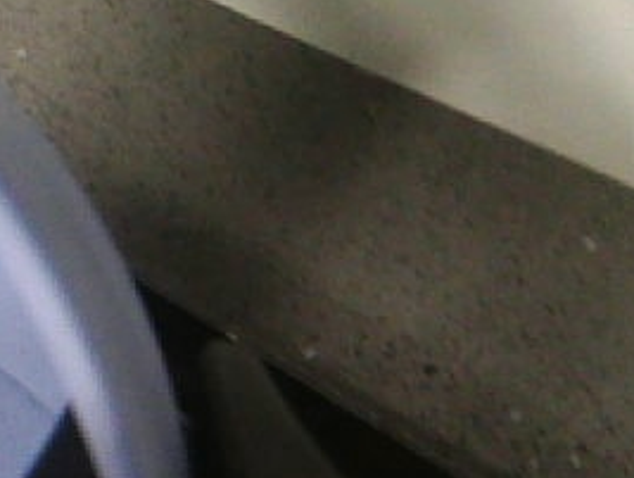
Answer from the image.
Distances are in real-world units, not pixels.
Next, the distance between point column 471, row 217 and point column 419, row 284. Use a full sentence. In the real scene, point column 471, row 217 and point column 419, row 284 are separated by 2.8cm, point to point.
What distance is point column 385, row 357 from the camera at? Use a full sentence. Point column 385, row 357 sits 35.7cm from the camera.
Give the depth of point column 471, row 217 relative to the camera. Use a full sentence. The depth of point column 471, row 217 is 37.5cm.
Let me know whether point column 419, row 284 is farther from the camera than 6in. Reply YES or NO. YES
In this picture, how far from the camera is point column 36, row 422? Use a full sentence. Point column 36, row 422 lies at roughly 14.2cm from the camera.
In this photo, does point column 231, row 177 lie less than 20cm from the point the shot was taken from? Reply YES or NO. NO
